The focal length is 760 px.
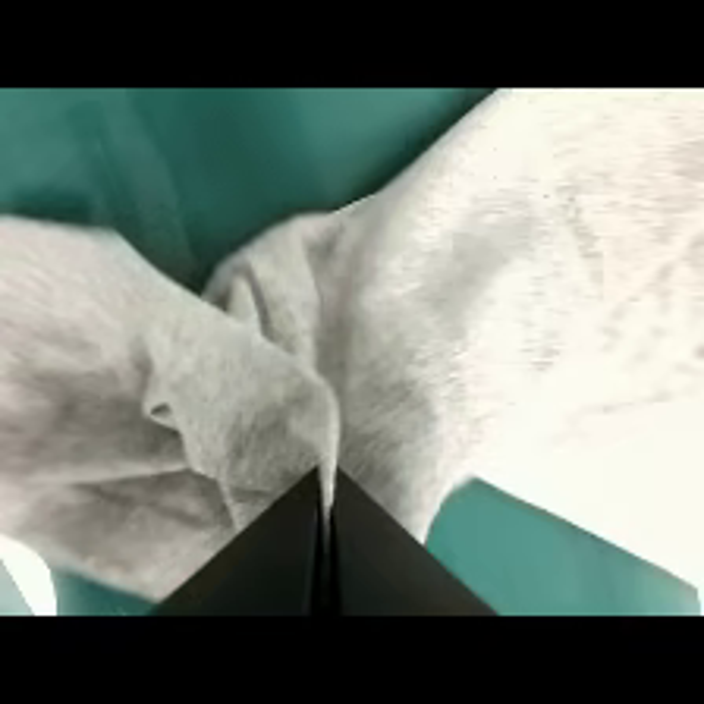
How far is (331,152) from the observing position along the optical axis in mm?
226

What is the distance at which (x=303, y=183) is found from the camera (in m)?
0.23

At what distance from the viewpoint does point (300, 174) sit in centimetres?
22.5

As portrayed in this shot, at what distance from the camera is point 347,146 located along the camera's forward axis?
0.742 feet

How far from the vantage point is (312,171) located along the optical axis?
0.739 ft

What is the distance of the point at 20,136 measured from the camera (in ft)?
0.69

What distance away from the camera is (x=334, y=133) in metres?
0.23
